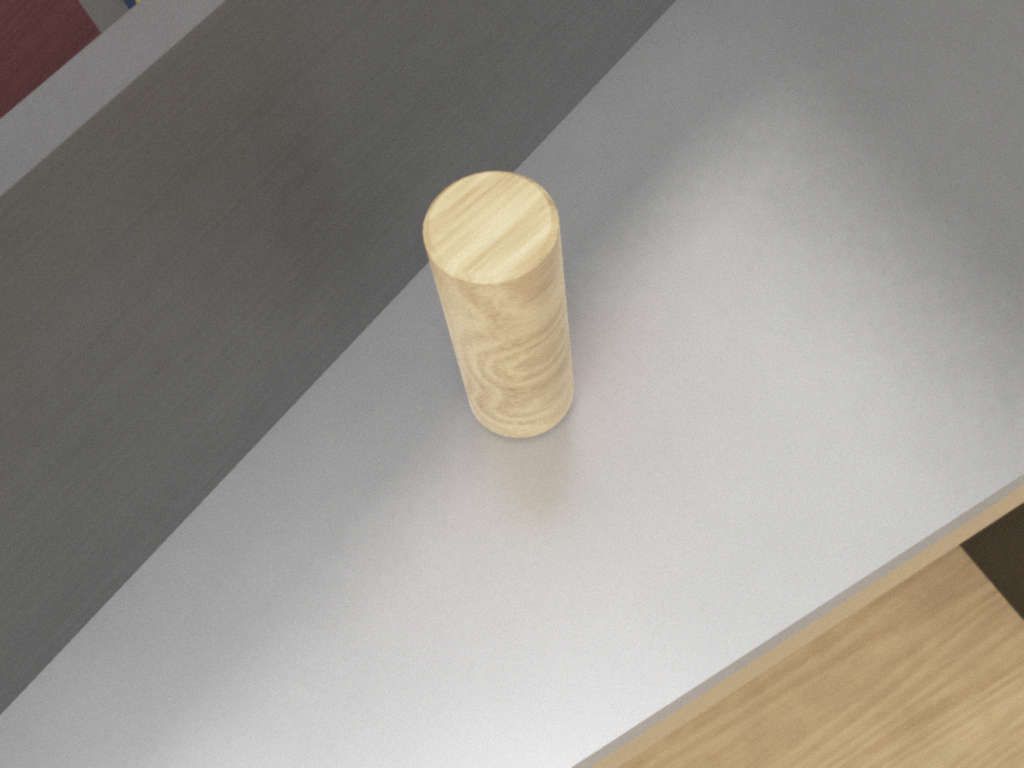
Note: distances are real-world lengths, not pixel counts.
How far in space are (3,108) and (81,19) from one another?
26 millimetres

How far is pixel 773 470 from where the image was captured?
10.96 inches

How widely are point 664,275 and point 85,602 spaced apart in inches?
6.76

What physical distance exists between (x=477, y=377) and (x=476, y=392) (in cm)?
1.0

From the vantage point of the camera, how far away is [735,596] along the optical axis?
265 millimetres

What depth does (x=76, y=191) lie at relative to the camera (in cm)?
19.8

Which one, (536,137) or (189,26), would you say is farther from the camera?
(536,137)

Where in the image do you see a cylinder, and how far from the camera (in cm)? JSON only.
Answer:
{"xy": [504, 299], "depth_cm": 22.7}

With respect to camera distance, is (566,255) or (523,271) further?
(566,255)

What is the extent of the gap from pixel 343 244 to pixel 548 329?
0.205ft

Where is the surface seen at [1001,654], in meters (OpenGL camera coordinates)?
(0.454, -0.251, -1.034)

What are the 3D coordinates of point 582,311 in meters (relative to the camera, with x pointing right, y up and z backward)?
(0.019, 0.020, -0.304)

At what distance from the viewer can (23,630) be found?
10.10 inches

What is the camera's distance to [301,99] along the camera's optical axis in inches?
9.19

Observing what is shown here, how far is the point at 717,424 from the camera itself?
0.28m

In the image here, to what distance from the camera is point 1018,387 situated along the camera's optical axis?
283 millimetres

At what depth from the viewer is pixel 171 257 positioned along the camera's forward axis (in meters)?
0.23

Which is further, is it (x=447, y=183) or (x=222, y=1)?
(x=447, y=183)
